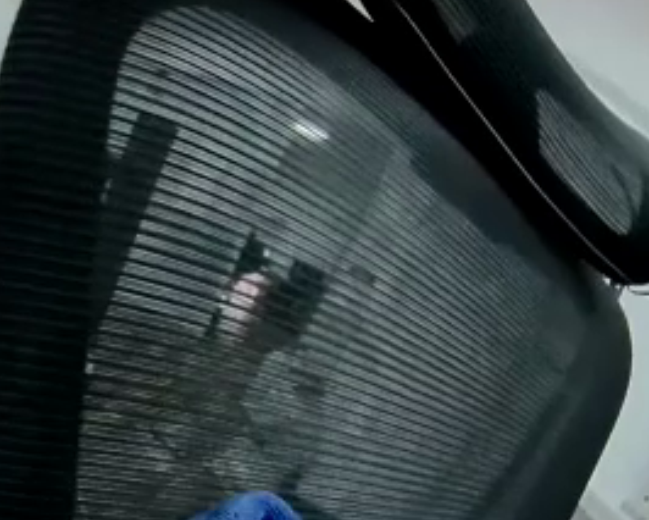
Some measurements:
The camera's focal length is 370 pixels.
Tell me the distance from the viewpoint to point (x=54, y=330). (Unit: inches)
3.5 inches.
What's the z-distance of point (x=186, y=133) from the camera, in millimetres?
133 millimetres.
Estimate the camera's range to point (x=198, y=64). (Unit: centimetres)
13.8 centimetres.
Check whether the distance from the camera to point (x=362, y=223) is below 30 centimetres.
Yes.
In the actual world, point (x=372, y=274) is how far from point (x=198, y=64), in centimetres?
11.5 centimetres.
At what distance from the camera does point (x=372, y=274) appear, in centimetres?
18.1 centimetres.
